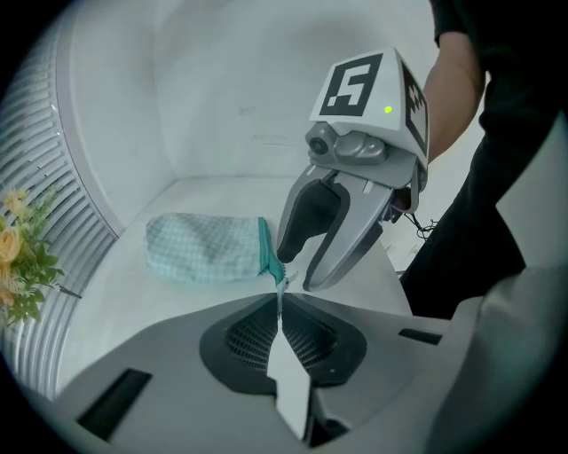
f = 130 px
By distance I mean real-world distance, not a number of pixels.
Prompt: Checking: how far is the spot at pixel (x=266, y=281) from the spot at pixel (x=361, y=248)?
Response: 5.1 in

Prompt: Do you think the spot at pixel (x=266, y=281) or the spot at pixel (x=206, y=121) is closer to the camera?
Response: The spot at pixel (x=266, y=281)

Prompt: How much further from the camera does the spot at pixel (x=361, y=248) appear to be than the spot at pixel (x=246, y=302)?
Response: 1.3 in

Prompt: Which is farther away in this picture, the spot at pixel (x=323, y=279) or the spot at pixel (x=234, y=115)?
Response: The spot at pixel (x=234, y=115)

